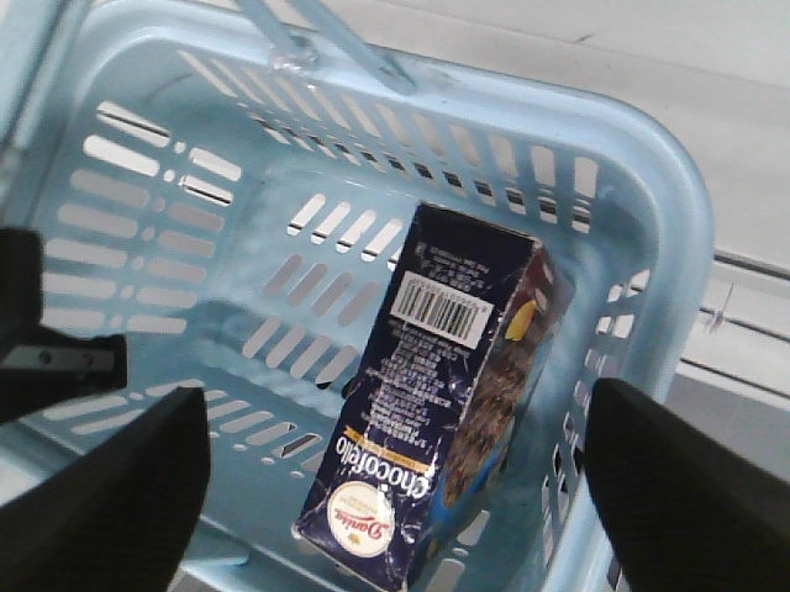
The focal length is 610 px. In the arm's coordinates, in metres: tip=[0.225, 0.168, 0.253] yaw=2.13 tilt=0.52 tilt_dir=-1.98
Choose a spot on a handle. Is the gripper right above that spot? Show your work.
Handle: at (298, 56)
Going straight down, the gripper lands at: (463, 388)
Error right in the image ≈ -0.062 m
Error up in the image ≈ 0.116 m
Image right, in the arm's axes = (cos(yaw), sin(yaw)) = (cos(2.13), sin(2.13)) = (-0.531, 0.848)
Image up, in the arm's axes = (-sin(yaw), cos(yaw)) = (-0.848, -0.531)
Move = error right × image right + error up × image up = -0.062 × (-0.531, 0.848) + 0.116 × (-0.848, -0.531) = (-0.065, -0.114) m
Goal = tip + move = (0.225, 0.168) + (-0.065, -0.114) = (0.160, 0.054) m
Length of the move = √((-0.065)² + (-0.114)²) = 0.131 m
Lined up (within 0.02 m)? 0.131 ≥ 0.02, so no
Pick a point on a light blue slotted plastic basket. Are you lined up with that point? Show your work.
Light blue slotted plastic basket: at (220, 181)
Going straight down, the gripper lands at: (463, 388)
Error right in the image ≈ -0.174 m
Error up in the image ≈ 0.102 m
Image right, in the arm's axes = (cos(yaw), sin(yaw)) = (cos(2.13), sin(2.13)) = (-0.531, 0.848)
Image up, in the arm's axes = (-sin(yaw), cos(yaw)) = (-0.848, -0.531)
Move = error right × image right + error up × image up = -0.174 × (-0.531, 0.848) + 0.102 × (-0.848, -0.531) = (0.006, -0.202) m
Goal = tip + move = (0.225, 0.168) + (0.006, -0.202) = (0.231, -0.034) m
Length of the move = √(0.006² + (-0.202)²) = 0.202 m
Lined up (within 0.02 m)? 0.202 ≥ 0.02, so no
